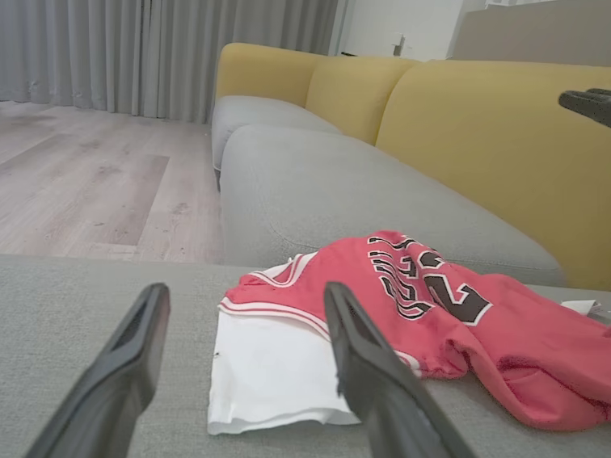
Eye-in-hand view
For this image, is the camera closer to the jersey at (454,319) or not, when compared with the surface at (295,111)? yep
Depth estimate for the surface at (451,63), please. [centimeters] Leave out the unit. 142.2
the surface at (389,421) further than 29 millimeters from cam yep
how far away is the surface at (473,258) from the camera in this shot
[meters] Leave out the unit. 0.685
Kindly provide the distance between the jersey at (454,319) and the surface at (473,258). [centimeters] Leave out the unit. 40.0
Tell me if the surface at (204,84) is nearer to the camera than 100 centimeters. nope
